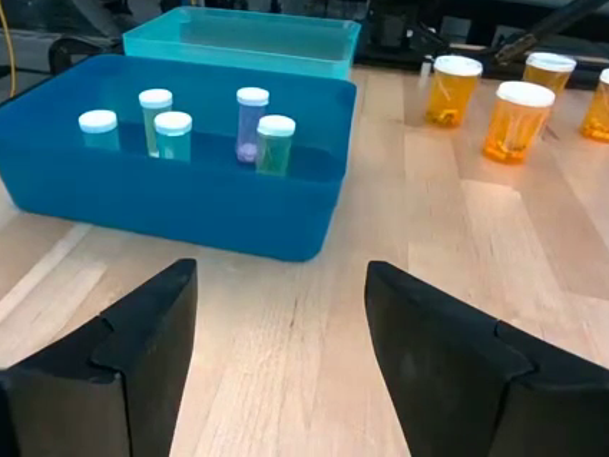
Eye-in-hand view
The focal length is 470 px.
[request] What's the fingertip-to-target distance if the target is the blue bin at (x=181, y=191)? Give it in centimetres.
[reply] 19.8
